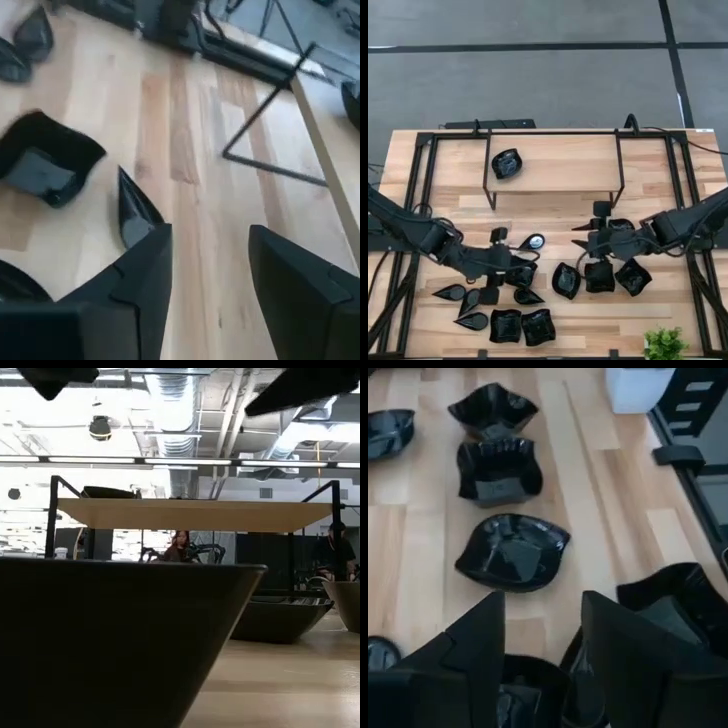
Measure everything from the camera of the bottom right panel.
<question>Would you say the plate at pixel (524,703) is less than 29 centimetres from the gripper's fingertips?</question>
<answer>Yes.</answer>
